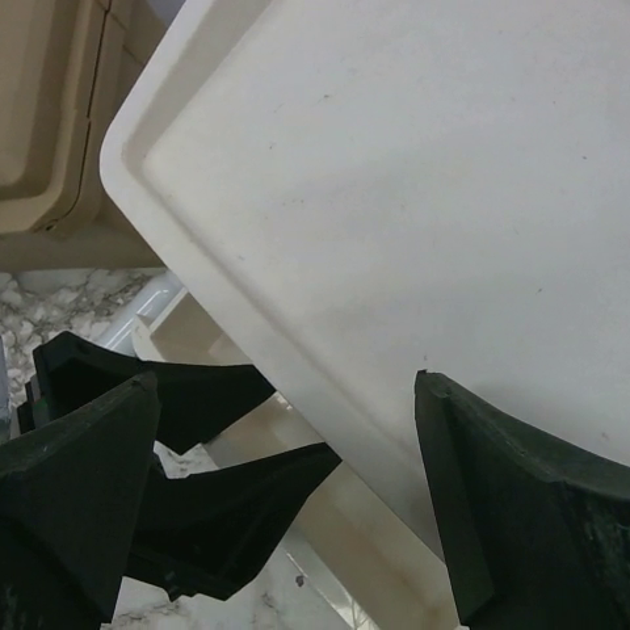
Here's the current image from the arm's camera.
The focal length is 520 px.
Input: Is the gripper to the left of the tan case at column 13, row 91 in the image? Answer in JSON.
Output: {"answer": false}
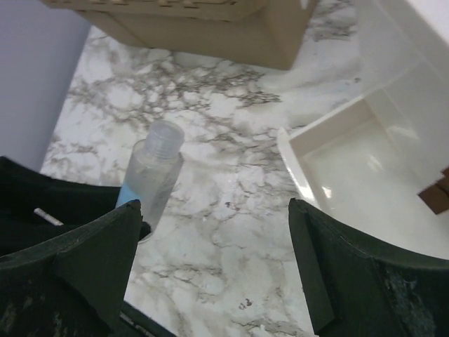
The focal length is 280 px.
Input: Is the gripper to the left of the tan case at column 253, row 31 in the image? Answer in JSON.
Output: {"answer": true}
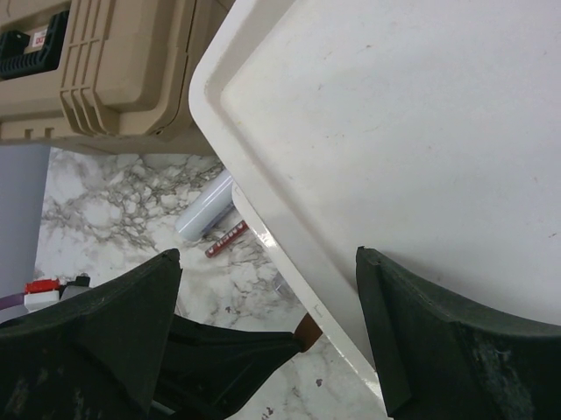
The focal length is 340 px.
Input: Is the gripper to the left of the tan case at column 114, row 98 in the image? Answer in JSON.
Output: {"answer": false}
